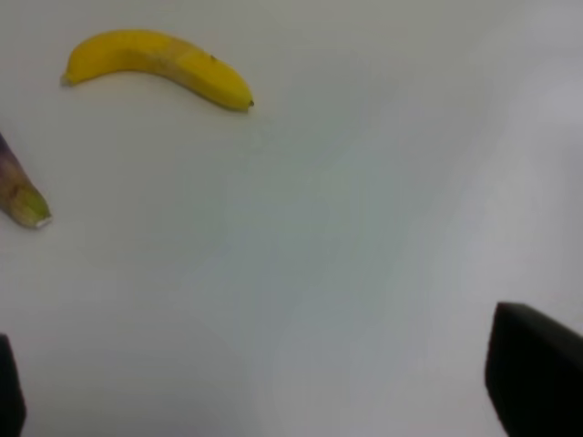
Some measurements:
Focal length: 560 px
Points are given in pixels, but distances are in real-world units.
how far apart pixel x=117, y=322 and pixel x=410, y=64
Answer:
Approx. 355 mm.
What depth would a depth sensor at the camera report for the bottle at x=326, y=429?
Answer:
I don't see any bottle in this image.
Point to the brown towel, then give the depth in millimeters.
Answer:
I can't answer that: there isn't a brown towel in the photo.
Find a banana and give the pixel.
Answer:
x=158, y=64
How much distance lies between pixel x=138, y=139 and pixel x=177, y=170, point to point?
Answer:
Approx. 49 mm.
